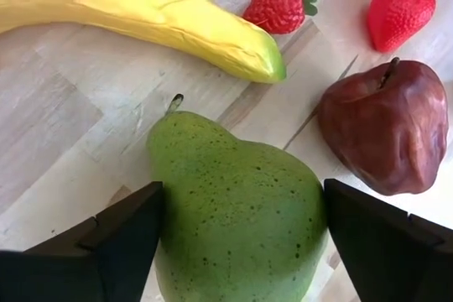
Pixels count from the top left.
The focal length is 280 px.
The green pear @ column 237, row 220 is at a depth of 8.7 cm.
